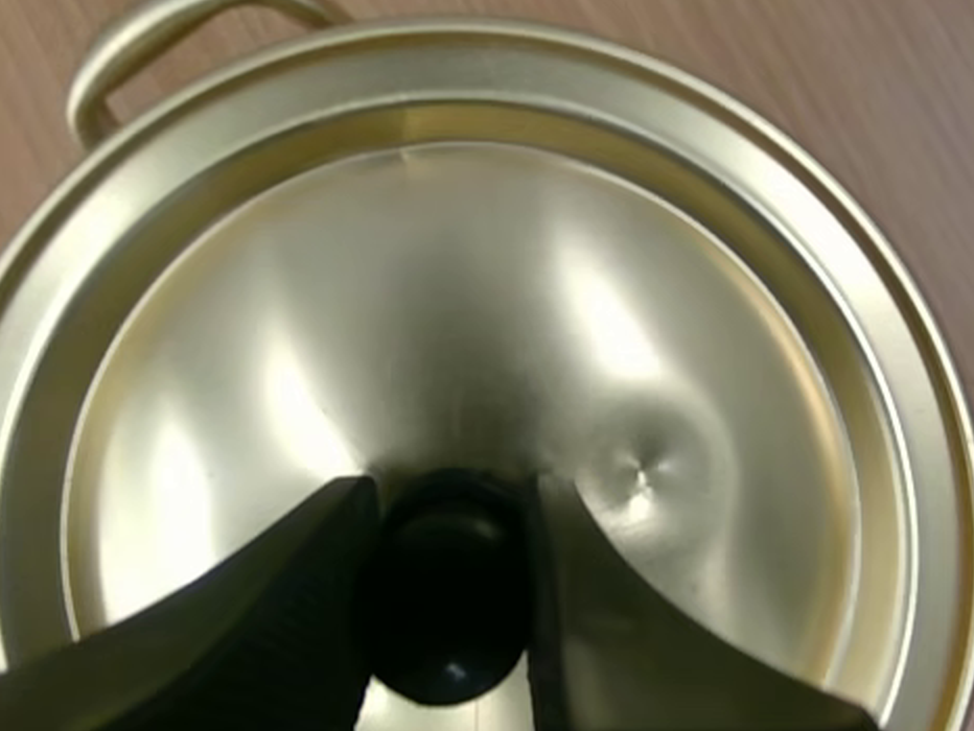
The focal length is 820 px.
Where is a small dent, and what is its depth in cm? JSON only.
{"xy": [640, 473], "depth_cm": 14.7}
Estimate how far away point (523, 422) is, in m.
0.147
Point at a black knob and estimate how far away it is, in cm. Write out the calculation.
Location: (448, 625)
Edges: (447, 473), (447, 704)
Size in the image = 704 - 473 = 231 px
True size: about 3.3 cm
Depth = focal length * true size / size in the image = 820 * 3.3 / 231 = 11.7 cm
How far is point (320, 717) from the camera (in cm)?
9.8
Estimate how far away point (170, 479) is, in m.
0.146
